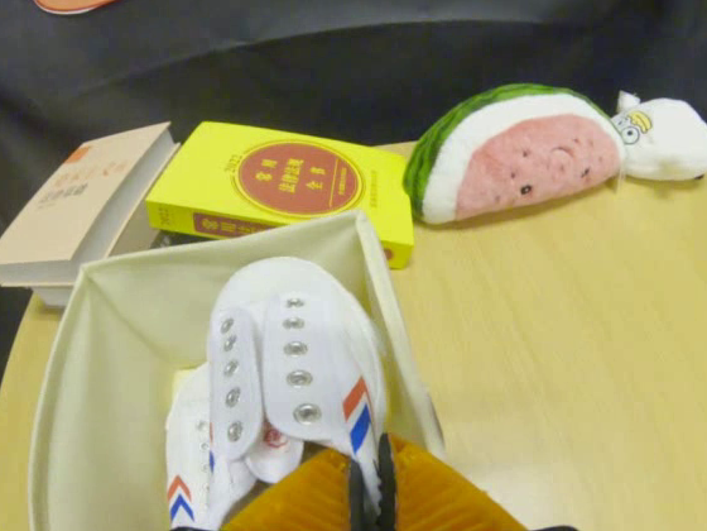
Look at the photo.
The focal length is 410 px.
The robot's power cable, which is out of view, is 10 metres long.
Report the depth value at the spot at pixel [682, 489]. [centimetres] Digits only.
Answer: 18.3
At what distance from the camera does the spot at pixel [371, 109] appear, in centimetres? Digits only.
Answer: 61.0
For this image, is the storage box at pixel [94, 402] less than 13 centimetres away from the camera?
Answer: no
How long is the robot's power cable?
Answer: 10 metres
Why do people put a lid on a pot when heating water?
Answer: A lid keeps heat and steam in, so the water boils sooner.
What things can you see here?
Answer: I can see white shoes, a cream bin, a yellow book, a pale book, a watermelon plush, a white soft toy, a wooden table, a dark cloth and orange gripper fingers.
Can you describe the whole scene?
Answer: A gripper with orange fingers is at a cream fabric bin holding white shoes with red and blue stripes. Behind the bin on a light wooden table are thick books and some soft toys. A dark cloth hangs in the background.
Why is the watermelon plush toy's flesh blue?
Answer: The watermelon plush toy's flesh is actually pink, not blue.
